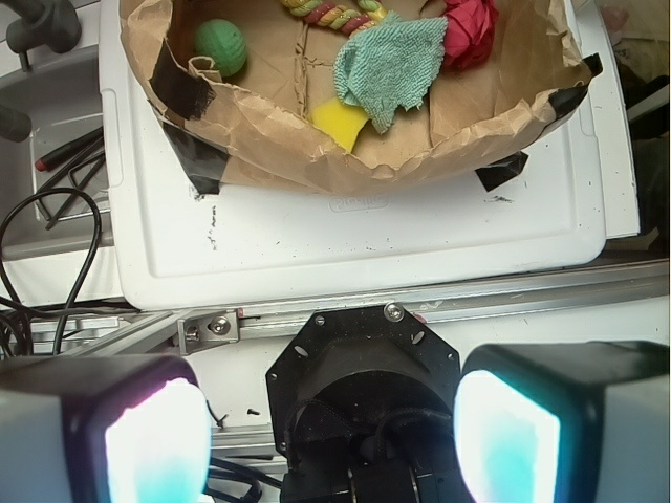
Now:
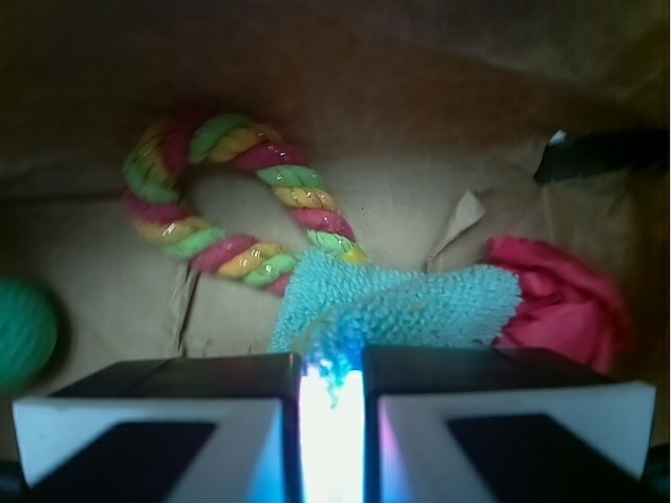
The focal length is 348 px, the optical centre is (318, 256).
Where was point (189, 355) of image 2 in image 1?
[307, 64]
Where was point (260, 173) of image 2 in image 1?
out of view
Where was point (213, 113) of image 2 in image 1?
out of view
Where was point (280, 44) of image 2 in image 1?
out of view
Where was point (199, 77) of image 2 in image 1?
out of view
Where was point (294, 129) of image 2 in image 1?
out of view
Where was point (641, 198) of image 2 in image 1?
out of view
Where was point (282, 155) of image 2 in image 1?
out of view
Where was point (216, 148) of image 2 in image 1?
out of view
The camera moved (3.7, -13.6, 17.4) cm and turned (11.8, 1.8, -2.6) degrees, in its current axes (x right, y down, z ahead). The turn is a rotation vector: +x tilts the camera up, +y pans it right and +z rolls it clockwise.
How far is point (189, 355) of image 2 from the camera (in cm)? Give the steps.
Same point in image 1: (307, 64)
Lens distortion: small
With the camera's turn undone = (307, 64) rotated by (-11.8, -1.8, 2.6) degrees = (304, 148)
Shift in y = 148 − 355 = -207 px
Pixels from centre = 148 − 256 = -108 px
Depth = (focal length × move down − pixels from centre × move ahead) / shift = (348 × (-13.6) − (-108) × 17.4) / (-207) = (-4732.8 − (-1879.2)) / (-207) = -2853.6 / (-207) = 13.8 cm
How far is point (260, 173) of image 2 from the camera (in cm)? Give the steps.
Same point in image 1: out of view, so can't triangulate
Depth by eye ≈ 12.4 cm
